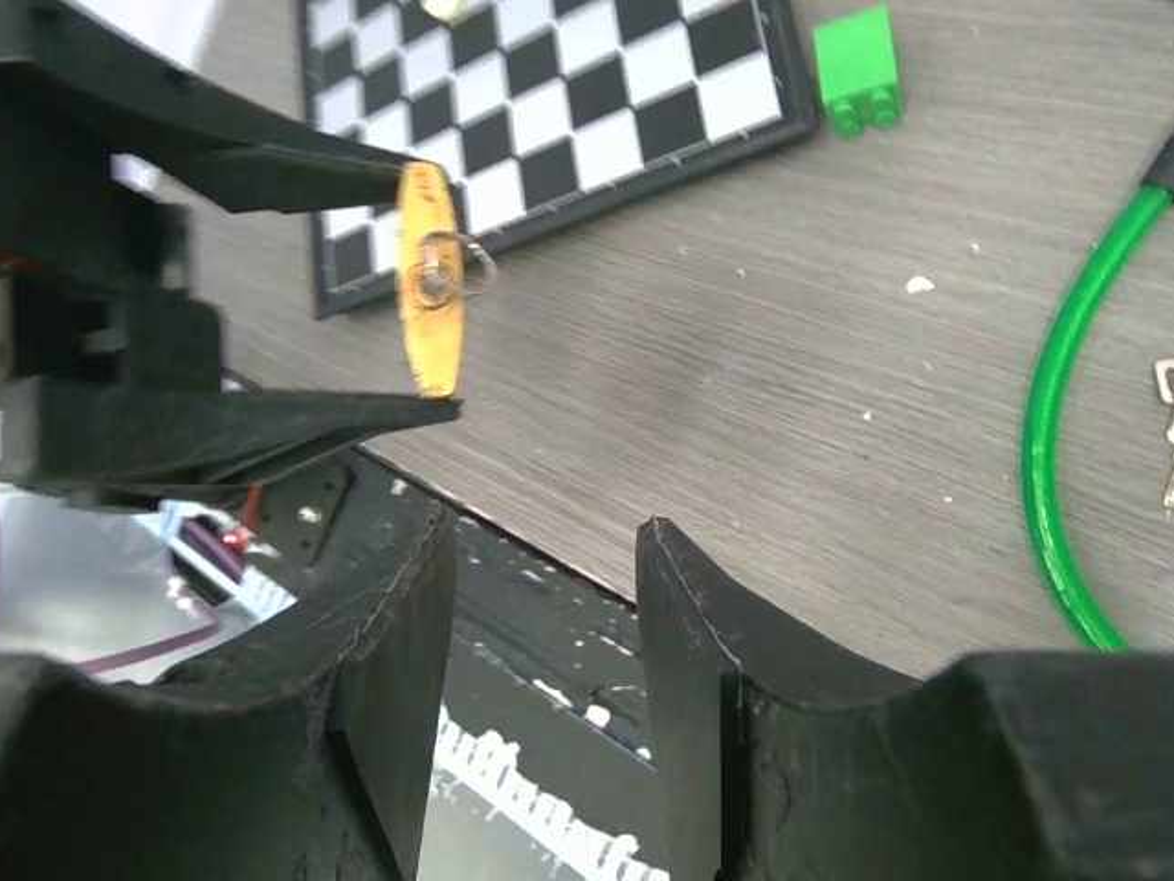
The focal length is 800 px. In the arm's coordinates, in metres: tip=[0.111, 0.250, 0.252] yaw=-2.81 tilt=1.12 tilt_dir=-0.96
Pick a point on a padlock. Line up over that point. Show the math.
Padlock: pixel (428, 279)
Going straight down, the gripper lands at: (818, 558)
Gap right in the image ≈ -0.059 m
Gap up in the image ≈ 0.073 m
Image right, in the arm's axes = (cos(yaw), sin(yaw)) = (cos(-2.81), sin(-2.81)) = (-0.946, -0.326)
Image up, in the arm's axes = (-sin(yaw), cos(yaw)) = (0.326, -0.946)
Move = gap right × image right + gap up × image up = -0.059 × (-0.946, -0.326) + 0.073 × (0.326, -0.946) = (0.080, -0.050) m
Target = tip + move = (0.111, 0.250) + (0.080, -0.050) = (0.191, 0.200) m
Length of the move = √(0.080² + (-0.050)²) = 0.094 m
Already lined up (within 0.02 m)? 0.094 ≥ 0.02, so no
